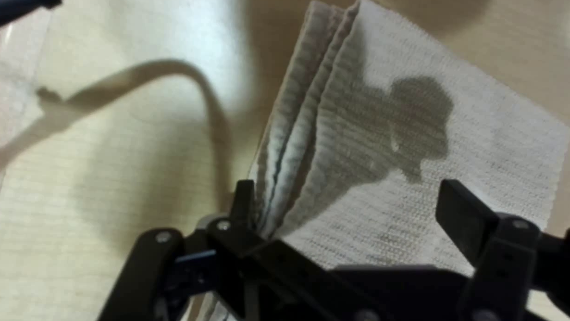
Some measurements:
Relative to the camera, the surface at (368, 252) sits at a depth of 18.4 cm.
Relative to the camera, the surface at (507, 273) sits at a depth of 8.7 cm.
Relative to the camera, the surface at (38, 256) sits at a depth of 13.8 cm.
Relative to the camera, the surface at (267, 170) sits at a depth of 17.0 cm.
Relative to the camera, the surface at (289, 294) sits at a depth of 8.1 cm.
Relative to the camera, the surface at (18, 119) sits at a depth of 13.8 cm.
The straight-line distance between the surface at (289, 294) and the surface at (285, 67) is 12.6 cm.
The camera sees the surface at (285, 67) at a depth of 17.7 cm.
